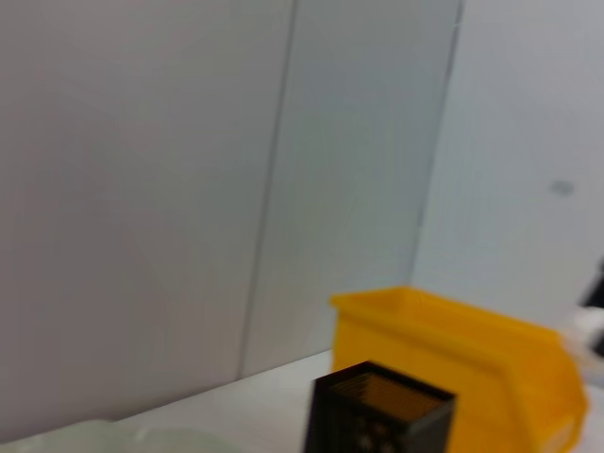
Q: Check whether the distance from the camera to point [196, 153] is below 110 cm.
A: Yes
